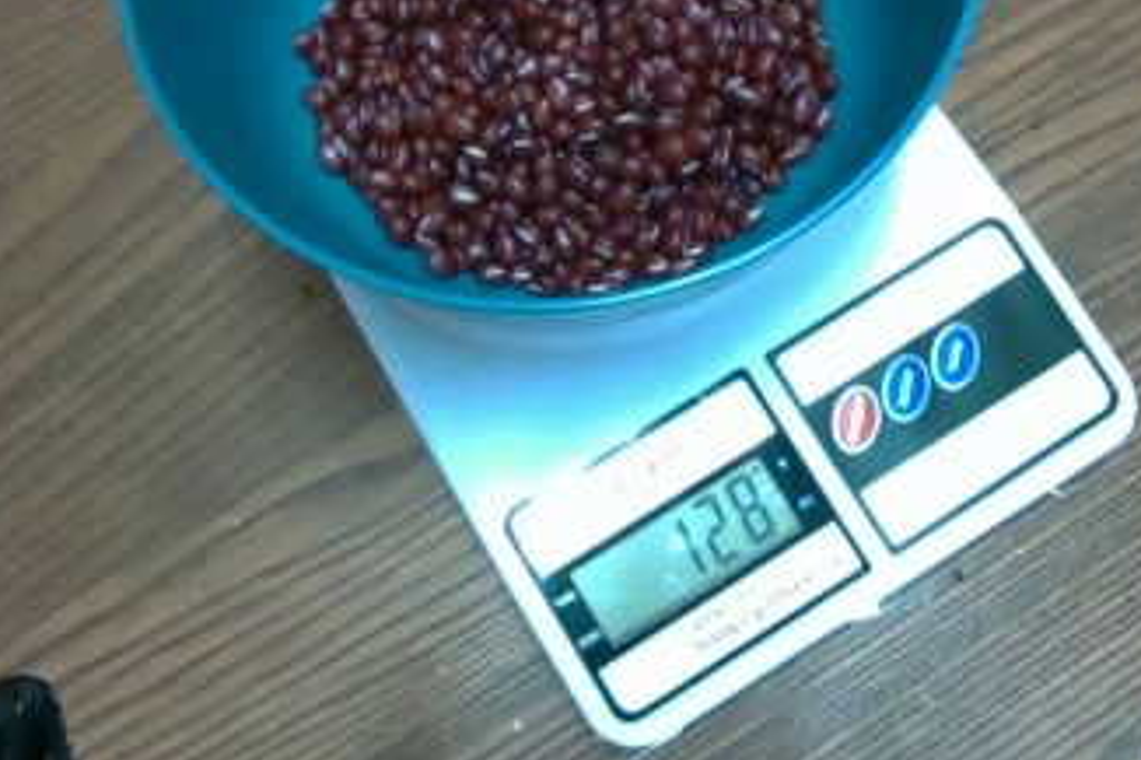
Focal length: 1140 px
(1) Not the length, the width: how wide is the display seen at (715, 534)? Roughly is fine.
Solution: 2 cm
